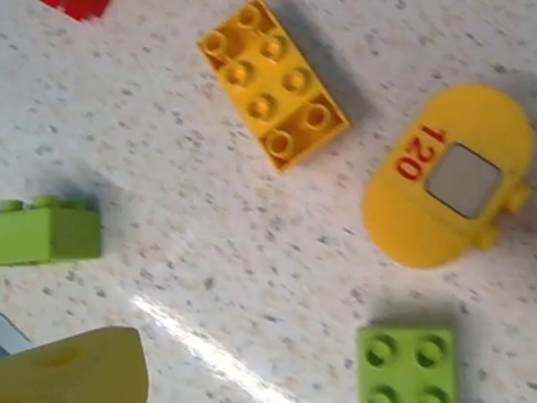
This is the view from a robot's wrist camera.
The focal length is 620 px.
Which way must the yellow brick @ x=271, y=82 move to reach the small green brick @ x=38, y=230, left or right? Answer: left
The small green brick @ x=38, y=230 remains still. In the picture, must the yellow brick @ x=271, y=82 travel down or up to get to it? Answer: down
moving the gripper 6 cm forward: do the fingertips end up past the small green brick @ x=38, y=230? Answer yes or no. Answer: no
Would a 25 cm forward shift leave the gripper's fingertips short of the yellow brick @ x=271, y=82? Answer yes or no. Answer: no
